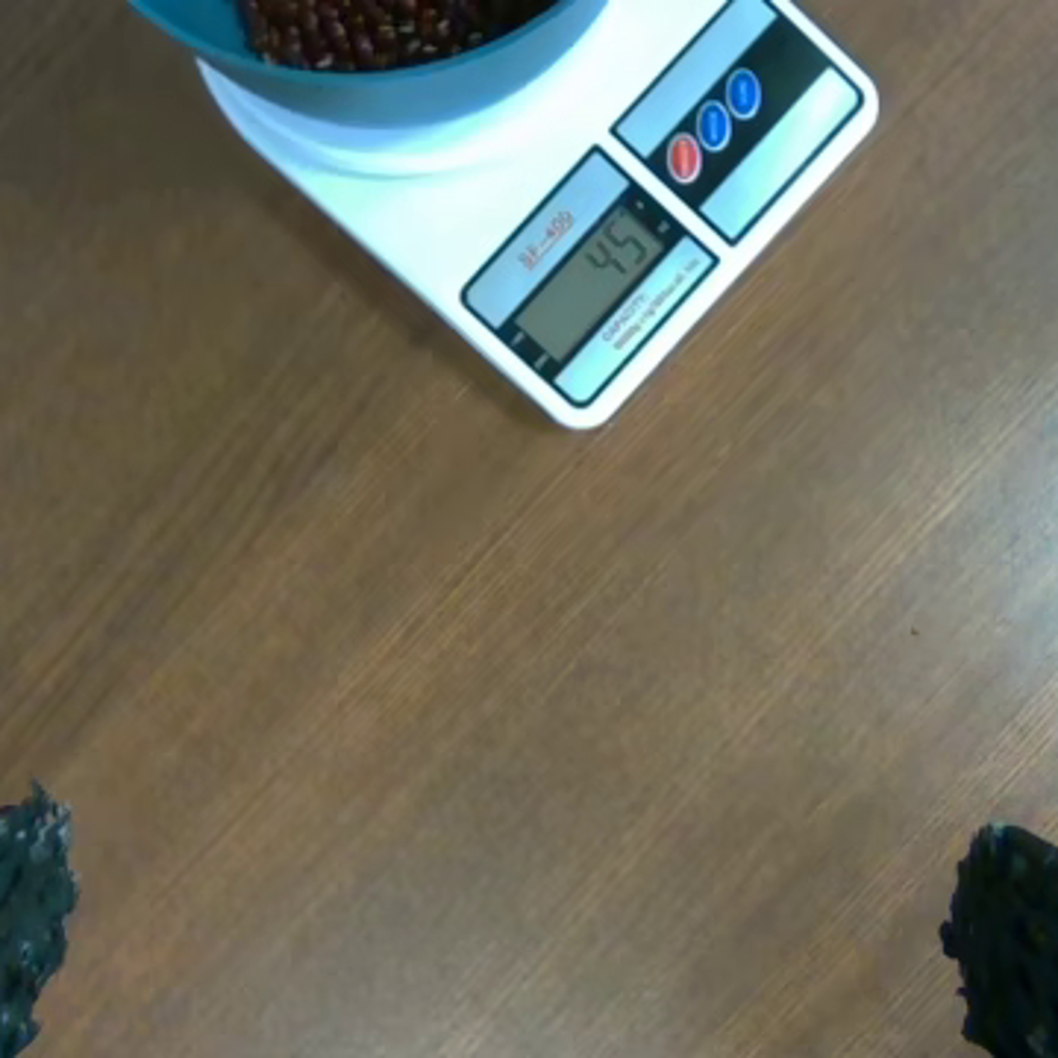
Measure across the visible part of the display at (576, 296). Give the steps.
Real span ~ 5.2 cm
Edge pixels: (534, 341), (644, 226)
Span in pixels = sqrt((644 - 534)**2 + (341 - 226)**2) = 159 px
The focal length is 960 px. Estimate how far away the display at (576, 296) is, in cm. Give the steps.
Depth = focal length * real span / span in pixels = 960 * 5.2 / 159 = 31.4 cm
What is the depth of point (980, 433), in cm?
32.0
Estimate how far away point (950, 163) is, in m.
0.326
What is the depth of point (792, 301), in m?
0.326
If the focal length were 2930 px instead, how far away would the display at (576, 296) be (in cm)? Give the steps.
Depth = focal length * real span / span in pixels = 2930 * 5.2 / 159 = 95.8 cm
